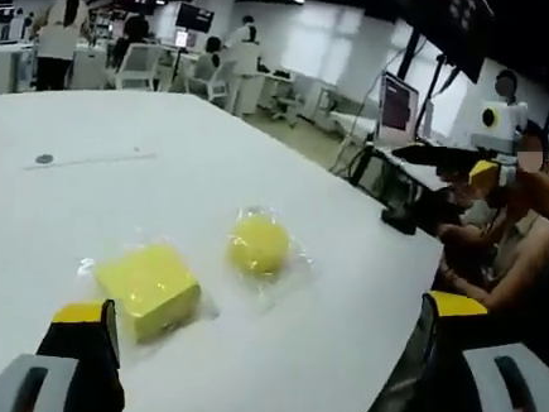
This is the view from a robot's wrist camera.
Prompt: Which one is closer up, the spot at pixel (198, 47) or the spot at pixel (202, 78)?
Response: The spot at pixel (202, 78)

Prompt: I'd like to know the distance between the spot at pixel (42, 211) and the spot at pixel (202, 78). I need it in inches. A rough figure will do.
Response: Approximately 116 inches

Prompt: Along the viewing direction, how far away is the spot at pixel (369, 306) (inches)? A rough figure will do.
Response: Approximately 13 inches

Prompt: What depth would a depth sensor at the camera report for the spot at pixel (102, 254) (inches)? A rough figure will do.
Response: Approximately 11 inches

Prompt: From where this photo was taken, how far away is the spot at pixel (168, 249) (inches)? A rough figure will do.
Response: Approximately 11 inches

